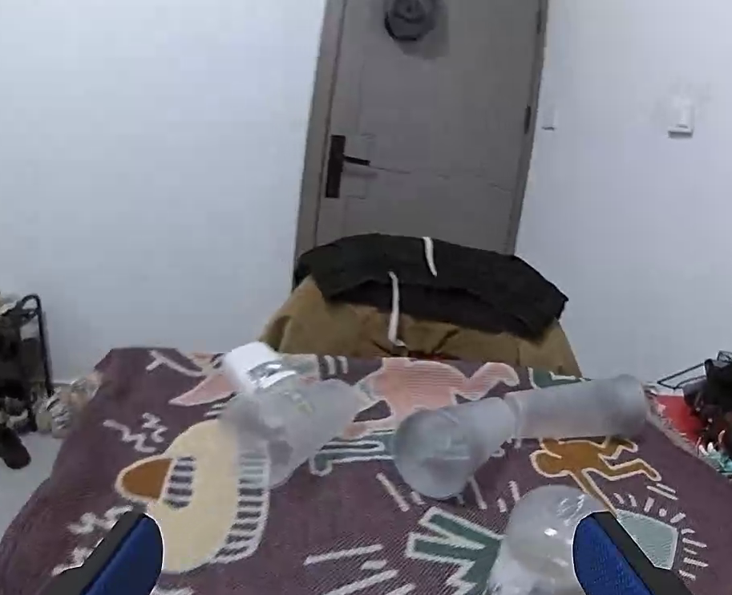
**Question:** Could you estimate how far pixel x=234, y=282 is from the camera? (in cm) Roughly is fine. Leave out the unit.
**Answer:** 181

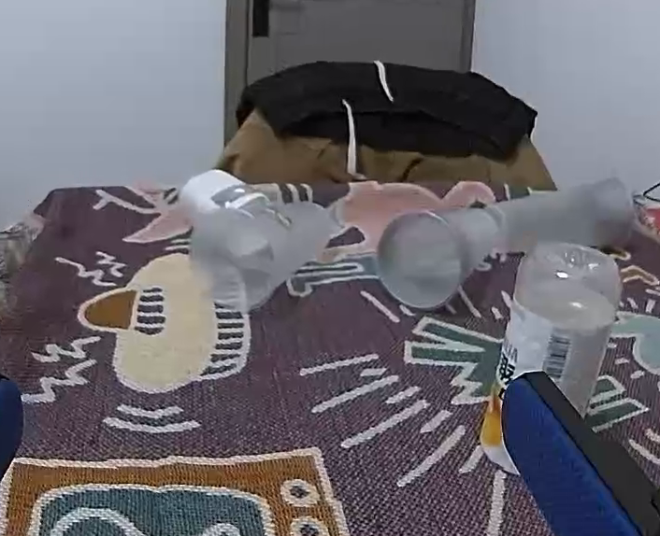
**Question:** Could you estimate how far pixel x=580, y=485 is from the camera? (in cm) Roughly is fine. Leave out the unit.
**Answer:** 9

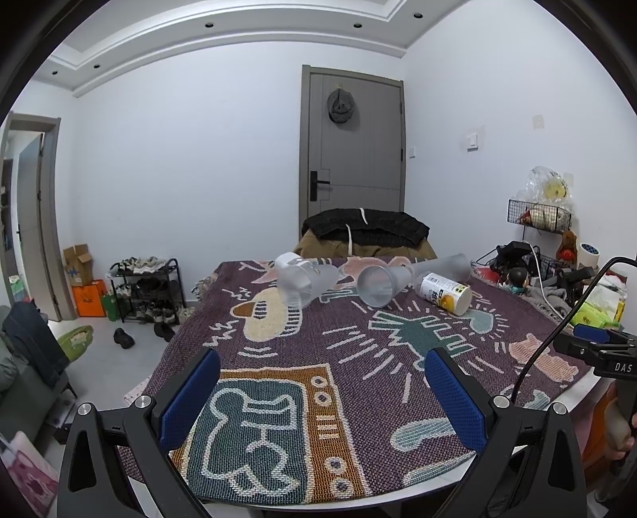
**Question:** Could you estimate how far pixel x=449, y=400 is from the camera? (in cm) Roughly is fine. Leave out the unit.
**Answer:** 8

